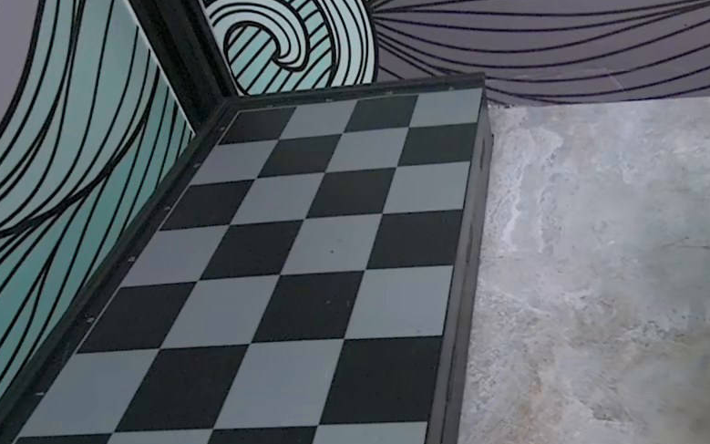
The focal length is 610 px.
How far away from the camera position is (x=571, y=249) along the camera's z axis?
28.2cm

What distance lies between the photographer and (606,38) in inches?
15.60

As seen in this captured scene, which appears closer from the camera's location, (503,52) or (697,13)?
(697,13)

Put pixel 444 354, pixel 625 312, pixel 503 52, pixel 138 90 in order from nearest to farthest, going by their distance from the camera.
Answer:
pixel 444 354 → pixel 625 312 → pixel 503 52 → pixel 138 90

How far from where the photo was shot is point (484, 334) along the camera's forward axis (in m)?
0.257

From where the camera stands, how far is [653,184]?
302 mm

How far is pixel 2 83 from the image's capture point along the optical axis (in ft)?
1.279

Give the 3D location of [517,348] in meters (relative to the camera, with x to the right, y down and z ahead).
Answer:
(0.067, 0.049, 0.243)

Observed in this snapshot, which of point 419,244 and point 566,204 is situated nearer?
point 419,244

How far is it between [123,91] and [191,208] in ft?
0.549

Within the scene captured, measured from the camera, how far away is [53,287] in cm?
40.1

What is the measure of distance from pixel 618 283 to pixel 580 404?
66mm

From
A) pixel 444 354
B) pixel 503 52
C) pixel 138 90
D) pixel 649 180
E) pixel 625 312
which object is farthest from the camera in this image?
pixel 138 90

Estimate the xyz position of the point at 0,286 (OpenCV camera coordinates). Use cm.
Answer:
(-17.4, 3.6, 37.4)

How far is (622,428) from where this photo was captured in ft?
0.650

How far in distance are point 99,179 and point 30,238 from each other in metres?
0.060

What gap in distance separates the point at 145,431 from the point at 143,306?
0.065m

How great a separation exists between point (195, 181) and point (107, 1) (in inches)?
6.56

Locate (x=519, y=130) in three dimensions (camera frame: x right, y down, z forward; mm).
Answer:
(103, -52, 380)

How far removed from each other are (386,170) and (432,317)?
0.336ft

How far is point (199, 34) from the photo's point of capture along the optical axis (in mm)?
492

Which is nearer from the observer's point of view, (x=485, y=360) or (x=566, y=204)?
(x=485, y=360)

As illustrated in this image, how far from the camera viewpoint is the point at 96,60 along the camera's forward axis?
0.445 m
